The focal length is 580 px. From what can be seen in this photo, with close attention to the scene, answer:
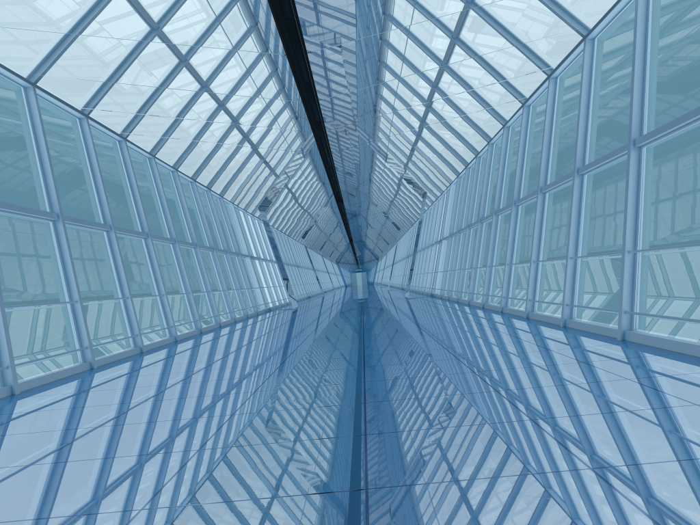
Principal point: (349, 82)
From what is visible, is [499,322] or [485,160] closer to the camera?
[499,322]

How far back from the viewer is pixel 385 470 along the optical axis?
9.24ft

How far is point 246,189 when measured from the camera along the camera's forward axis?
19824mm

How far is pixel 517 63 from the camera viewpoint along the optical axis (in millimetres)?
10165

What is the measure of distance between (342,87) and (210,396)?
4.57 meters

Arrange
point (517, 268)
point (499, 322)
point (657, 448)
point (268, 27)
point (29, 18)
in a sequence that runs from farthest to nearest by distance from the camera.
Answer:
point (517, 268), point (499, 322), point (29, 18), point (268, 27), point (657, 448)

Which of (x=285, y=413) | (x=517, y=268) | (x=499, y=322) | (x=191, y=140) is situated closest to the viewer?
(x=285, y=413)

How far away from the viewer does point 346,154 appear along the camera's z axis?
13.2m

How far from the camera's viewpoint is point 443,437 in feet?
10.8

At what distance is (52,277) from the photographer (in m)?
30.6

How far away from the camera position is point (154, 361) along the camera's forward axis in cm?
863

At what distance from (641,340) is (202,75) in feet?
20.6

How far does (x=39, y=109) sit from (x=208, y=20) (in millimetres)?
5091

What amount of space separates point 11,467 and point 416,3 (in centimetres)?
530

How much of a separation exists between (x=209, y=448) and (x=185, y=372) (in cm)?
399

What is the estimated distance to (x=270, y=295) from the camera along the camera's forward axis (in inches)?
952

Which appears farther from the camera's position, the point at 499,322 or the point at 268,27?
the point at 499,322

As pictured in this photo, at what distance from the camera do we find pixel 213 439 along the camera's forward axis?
3716mm

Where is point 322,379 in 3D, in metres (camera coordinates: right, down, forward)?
(-0.27, 2.92, 5.68)

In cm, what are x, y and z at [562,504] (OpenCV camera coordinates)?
(82, 163, 224)

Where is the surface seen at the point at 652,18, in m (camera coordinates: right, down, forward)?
(21.25, -4.50, 40.66)

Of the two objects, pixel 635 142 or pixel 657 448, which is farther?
pixel 635 142

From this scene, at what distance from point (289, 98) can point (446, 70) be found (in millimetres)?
2564
